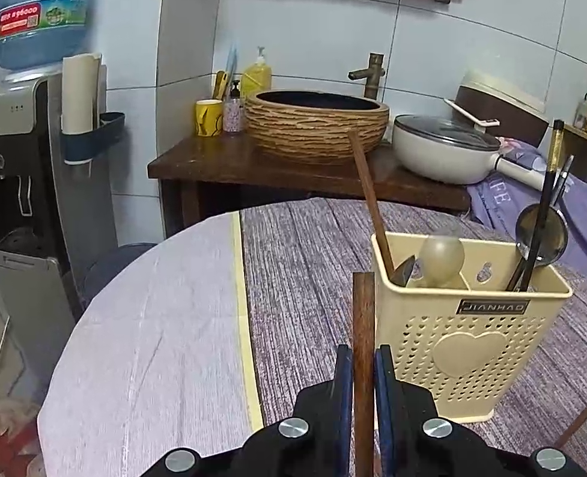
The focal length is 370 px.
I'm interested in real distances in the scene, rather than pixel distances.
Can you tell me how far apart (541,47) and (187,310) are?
1347mm

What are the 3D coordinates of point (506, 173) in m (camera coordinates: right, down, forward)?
(0.498, -0.164, 0.767)

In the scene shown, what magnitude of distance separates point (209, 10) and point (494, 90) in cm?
90.3

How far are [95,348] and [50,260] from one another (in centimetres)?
56.5

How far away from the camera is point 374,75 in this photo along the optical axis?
104.1 cm

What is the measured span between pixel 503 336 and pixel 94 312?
16.53 inches

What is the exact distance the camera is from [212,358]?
0.346m

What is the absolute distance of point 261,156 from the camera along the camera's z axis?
0.917 metres

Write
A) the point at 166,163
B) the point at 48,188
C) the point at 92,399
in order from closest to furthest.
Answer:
the point at 92,399
the point at 48,188
the point at 166,163

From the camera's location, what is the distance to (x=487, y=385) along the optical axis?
25.3 centimetres

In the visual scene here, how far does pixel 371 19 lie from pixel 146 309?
3.563ft

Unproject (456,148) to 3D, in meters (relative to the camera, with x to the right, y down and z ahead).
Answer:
(0.362, -0.211, 0.761)

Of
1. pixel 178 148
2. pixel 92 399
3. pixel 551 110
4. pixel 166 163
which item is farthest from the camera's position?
pixel 551 110

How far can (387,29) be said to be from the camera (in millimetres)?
1039

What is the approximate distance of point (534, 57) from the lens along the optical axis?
38.69 inches

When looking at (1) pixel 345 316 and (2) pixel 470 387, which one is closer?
(2) pixel 470 387

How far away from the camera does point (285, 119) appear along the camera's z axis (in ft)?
2.661

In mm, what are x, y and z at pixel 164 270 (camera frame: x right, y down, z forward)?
(-171, 39, 467)

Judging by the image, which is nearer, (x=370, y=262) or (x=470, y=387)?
(x=470, y=387)

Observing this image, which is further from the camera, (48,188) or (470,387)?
(48,188)

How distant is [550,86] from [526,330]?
49.50 inches

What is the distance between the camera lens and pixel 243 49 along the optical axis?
3.693 feet

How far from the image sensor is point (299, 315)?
0.409 meters
